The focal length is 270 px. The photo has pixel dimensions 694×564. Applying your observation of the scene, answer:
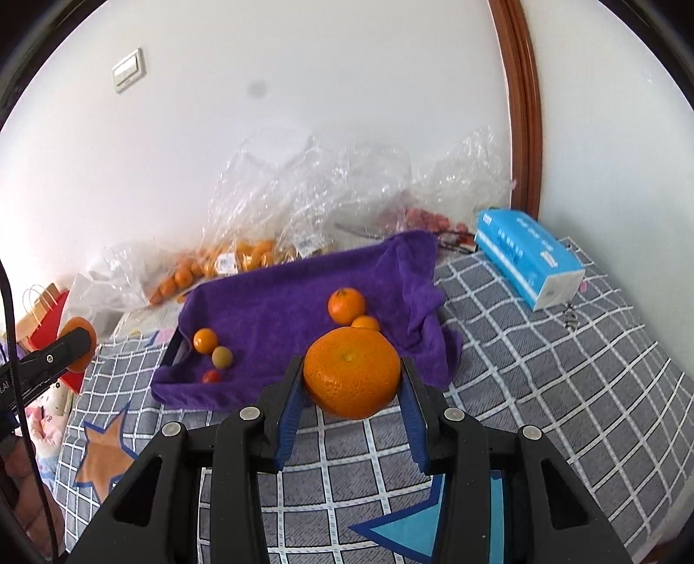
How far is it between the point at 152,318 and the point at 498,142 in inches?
31.28

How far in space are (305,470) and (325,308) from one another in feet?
0.658

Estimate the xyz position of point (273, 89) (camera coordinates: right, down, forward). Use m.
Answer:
(-0.143, -0.373, 0.360)

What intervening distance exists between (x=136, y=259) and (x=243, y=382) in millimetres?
323

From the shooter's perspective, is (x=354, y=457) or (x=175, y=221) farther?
(x=175, y=221)

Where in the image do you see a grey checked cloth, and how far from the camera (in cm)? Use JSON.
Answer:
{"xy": [542, 369], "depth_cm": 20.5}

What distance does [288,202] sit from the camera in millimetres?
430

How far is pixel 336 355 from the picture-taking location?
10.1 cm

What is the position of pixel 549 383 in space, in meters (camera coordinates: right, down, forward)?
(0.189, 0.084, 0.195)

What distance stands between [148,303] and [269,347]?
0.319 meters

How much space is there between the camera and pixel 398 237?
387mm

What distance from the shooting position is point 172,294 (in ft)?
1.493

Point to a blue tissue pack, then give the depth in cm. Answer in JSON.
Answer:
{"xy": [529, 256], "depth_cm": 25.7}

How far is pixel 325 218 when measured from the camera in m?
0.392

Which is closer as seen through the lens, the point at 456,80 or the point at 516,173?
the point at 456,80

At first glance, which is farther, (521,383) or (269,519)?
(521,383)

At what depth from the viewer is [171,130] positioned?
0.364 m

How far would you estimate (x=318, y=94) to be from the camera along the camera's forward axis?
1.244ft

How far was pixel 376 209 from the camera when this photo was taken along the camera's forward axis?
377 mm
